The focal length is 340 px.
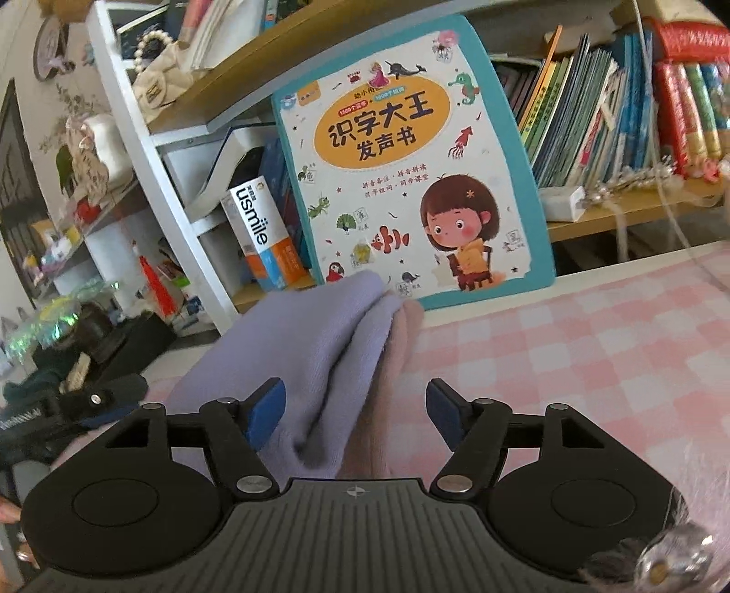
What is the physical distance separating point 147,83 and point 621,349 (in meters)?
0.58

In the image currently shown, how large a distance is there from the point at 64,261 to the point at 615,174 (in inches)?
46.59

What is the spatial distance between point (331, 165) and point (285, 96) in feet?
0.36

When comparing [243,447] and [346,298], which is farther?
[346,298]

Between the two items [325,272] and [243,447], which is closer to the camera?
[243,447]

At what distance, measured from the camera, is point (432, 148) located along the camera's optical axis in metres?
0.28

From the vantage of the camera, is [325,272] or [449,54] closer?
[449,54]

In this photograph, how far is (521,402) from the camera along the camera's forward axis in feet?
0.59

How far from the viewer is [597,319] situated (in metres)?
0.20

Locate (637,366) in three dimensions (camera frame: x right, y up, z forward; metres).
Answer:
(0.173, -0.037, 0.151)

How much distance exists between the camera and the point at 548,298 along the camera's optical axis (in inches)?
9.97

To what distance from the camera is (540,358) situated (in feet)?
0.66

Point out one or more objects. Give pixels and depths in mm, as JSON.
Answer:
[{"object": "lavender garment", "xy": [320, 361], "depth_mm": 203}]

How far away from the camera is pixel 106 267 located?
651 mm

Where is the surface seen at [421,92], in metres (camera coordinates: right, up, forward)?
(0.065, 0.200, 0.274)

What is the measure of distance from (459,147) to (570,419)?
0.877 feet

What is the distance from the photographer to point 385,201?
316 mm

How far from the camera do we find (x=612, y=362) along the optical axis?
16.5 centimetres
